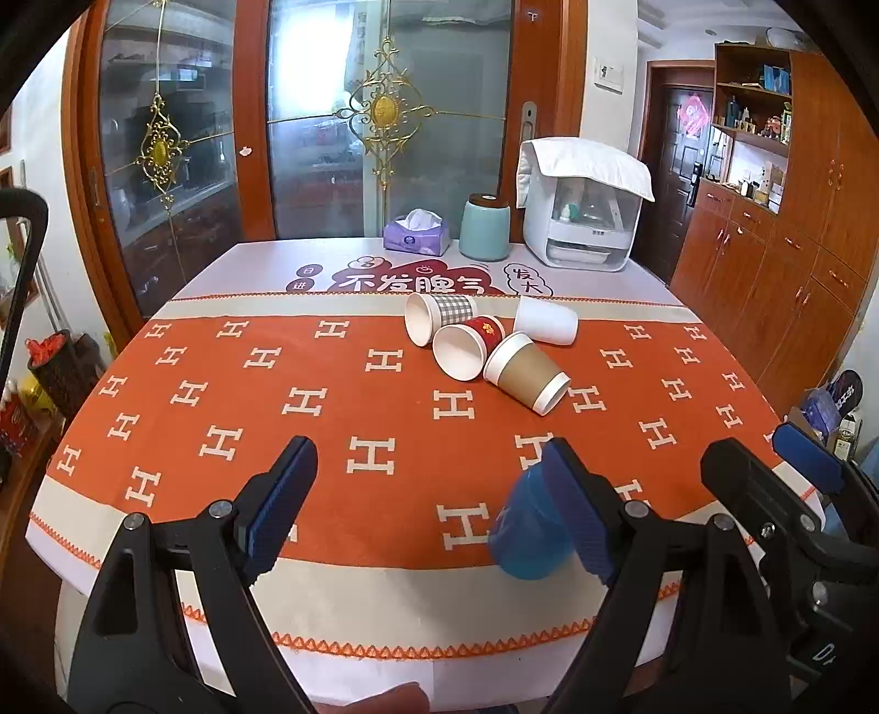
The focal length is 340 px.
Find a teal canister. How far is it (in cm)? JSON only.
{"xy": [487, 214], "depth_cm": 67.6}
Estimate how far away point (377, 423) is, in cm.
36.5
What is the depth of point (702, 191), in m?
1.58
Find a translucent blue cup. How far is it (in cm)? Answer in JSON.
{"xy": [529, 541], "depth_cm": 19.7}
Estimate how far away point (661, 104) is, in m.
2.21
